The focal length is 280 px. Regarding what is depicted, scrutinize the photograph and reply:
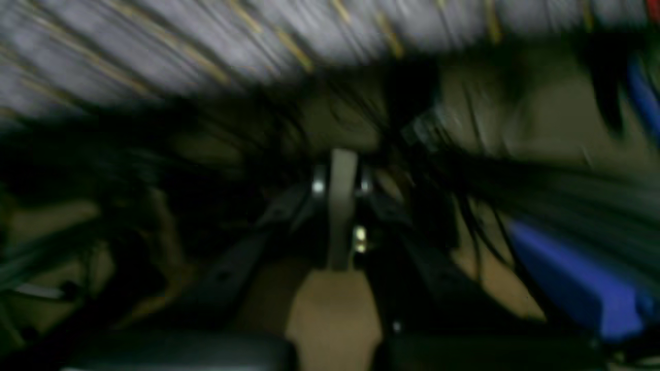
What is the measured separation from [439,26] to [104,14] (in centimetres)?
14.8

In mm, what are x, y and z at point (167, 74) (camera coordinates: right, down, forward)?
(-75, -51, 125)

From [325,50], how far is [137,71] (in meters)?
0.086

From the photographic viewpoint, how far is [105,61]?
126mm

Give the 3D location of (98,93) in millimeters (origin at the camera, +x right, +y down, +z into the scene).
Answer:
(-110, -44, 128)

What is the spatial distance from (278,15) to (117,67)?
78 mm

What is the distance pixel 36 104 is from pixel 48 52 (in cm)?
2.5

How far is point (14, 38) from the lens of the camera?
5.06 inches

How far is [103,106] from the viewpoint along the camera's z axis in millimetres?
130

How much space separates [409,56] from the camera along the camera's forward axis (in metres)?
0.118

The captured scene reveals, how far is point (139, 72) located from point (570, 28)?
0.186 meters

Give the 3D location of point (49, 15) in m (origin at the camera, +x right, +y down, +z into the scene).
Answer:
(-0.133, -0.080, 0.126)

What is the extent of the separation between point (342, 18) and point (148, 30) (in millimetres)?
86

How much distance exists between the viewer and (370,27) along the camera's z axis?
116 mm

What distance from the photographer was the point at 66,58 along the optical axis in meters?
0.127

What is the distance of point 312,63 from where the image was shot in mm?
121

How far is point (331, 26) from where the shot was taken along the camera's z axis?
0.384ft

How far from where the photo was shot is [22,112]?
133 mm
